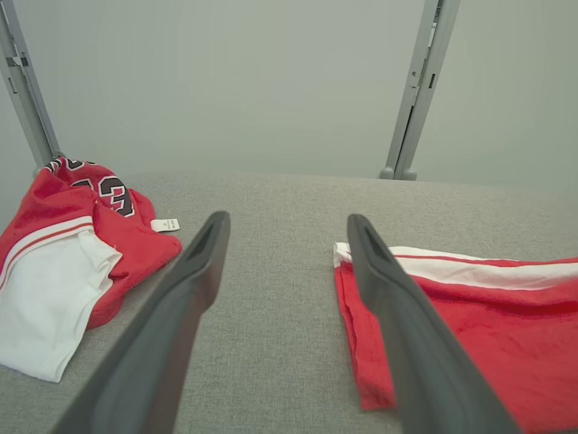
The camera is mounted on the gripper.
Q1. Work out how far the spot at <235, 119> is from the camera's viewpoint. Report lengths in mm. Number only.
A1. 783

Q2. Depth to the spot at <221, 360>, please. Report lengths in mm. Number only.
A2. 230

Q3. What's the depth of the spot at <256, 389> in this frame (mm)? Number only.
A3. 216

Q4. What depth would a depth sensor at the camera report for the spot at <374, 194> (mm)? Number only.
A4. 451

Q5. Depth-wise, which is further back, the spot at <249, 243> or the spot at <17, 178>?
A5. spot at <17, 178>

Q6. How far away does the spot at <503, 113> sit from the point where this was shot (mm)? Number only.
A6. 769

Q7. In the actual world, the spot at <374, 194> is how far from the spot at <17, 178> (mm)? Number only.
A7. 789

